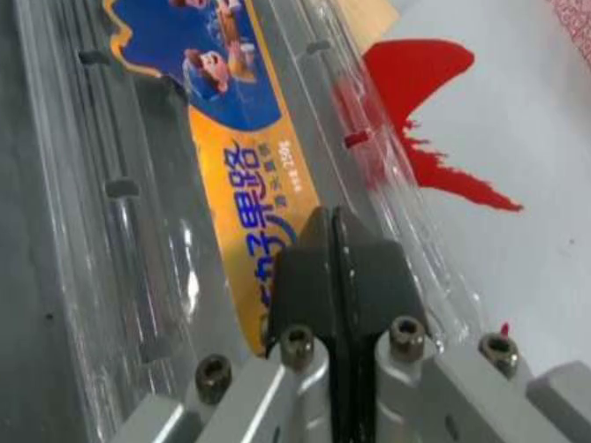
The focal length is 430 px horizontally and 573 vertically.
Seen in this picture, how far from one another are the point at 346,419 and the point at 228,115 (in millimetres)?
89

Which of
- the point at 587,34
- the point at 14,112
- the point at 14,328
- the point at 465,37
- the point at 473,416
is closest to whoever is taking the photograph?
the point at 473,416

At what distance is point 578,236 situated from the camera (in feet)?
0.67

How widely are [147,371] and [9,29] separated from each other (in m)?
0.10

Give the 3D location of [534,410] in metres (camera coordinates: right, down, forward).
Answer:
(0.041, 0.024, 0.074)

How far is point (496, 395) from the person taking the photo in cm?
7.7

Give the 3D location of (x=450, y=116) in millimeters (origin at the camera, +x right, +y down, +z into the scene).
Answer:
(90, -46, 249)

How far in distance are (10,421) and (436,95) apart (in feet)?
0.77

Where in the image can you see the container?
[164,146]

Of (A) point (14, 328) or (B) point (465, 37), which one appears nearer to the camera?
(A) point (14, 328)

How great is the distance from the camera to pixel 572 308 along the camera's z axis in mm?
205

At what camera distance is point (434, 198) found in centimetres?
25.4

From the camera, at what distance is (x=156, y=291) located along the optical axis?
16.1 centimetres

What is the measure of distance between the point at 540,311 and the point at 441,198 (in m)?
0.07

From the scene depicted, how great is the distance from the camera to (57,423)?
11.0 centimetres

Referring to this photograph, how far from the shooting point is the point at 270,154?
153mm

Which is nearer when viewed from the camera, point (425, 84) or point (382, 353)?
point (382, 353)

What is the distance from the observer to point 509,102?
8.94 inches
